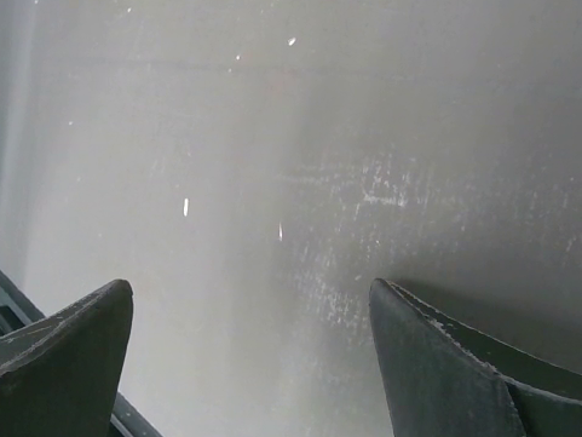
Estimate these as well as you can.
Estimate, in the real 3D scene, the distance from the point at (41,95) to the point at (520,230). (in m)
Estimated: 0.341 m.

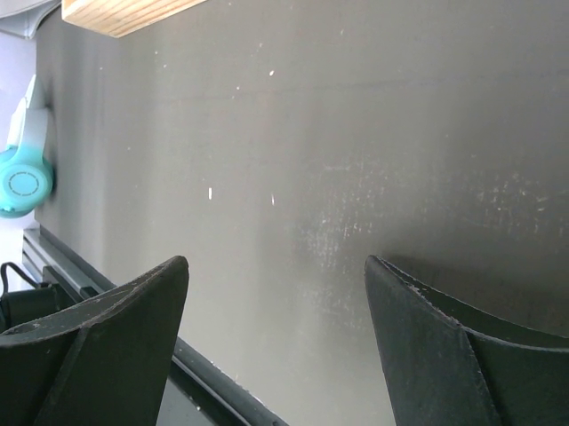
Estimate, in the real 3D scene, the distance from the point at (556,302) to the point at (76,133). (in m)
Estimated: 0.505 m.

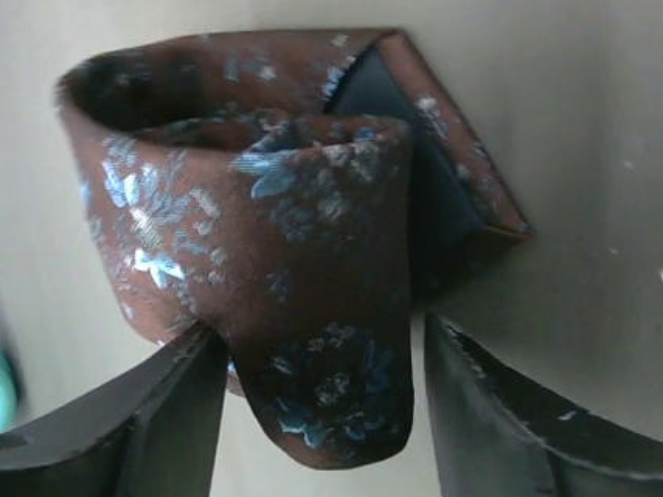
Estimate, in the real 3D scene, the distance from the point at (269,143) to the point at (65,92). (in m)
Estimated: 0.052 m.

